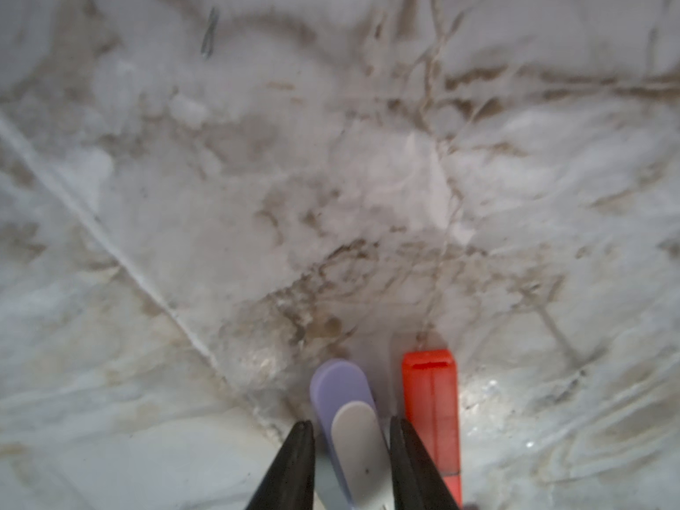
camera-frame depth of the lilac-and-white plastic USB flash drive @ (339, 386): 93 mm
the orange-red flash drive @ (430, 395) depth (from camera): 90 mm
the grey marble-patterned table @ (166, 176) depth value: 94 mm
